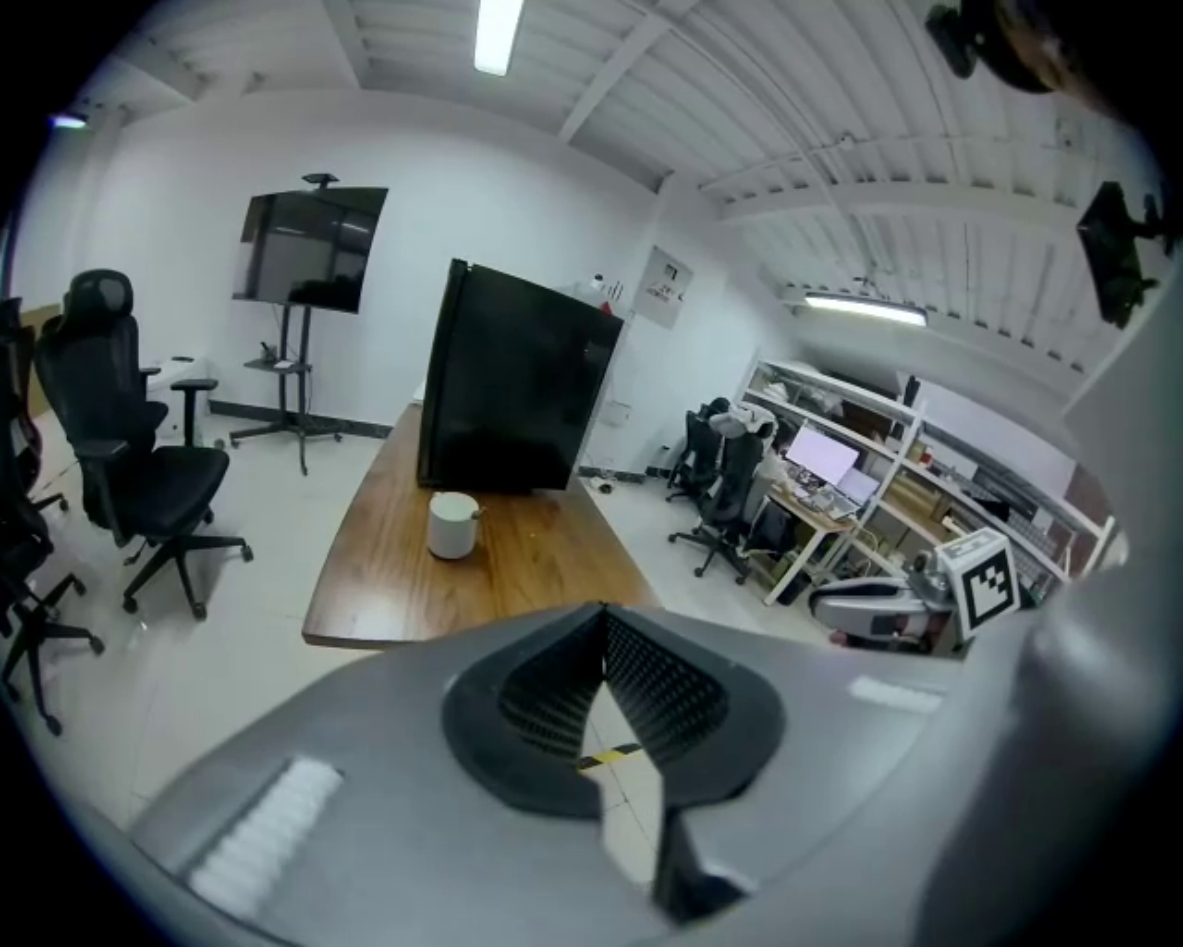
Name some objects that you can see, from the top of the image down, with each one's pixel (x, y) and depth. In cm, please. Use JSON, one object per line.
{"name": "black mini fridge", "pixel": [516, 370], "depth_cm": 55.2}
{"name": "computer monitor", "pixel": [812, 450], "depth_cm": 206.5}
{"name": "black office chair", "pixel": [694, 478], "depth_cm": 267.4}
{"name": "white mug", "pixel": [453, 518], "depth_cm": 41.2}
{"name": "small wooden desk", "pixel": [823, 526], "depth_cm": 150.3}
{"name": "black office chair", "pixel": [721, 529], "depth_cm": 201.4}
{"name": "small wooden desk", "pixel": [379, 585], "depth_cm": 34.3}

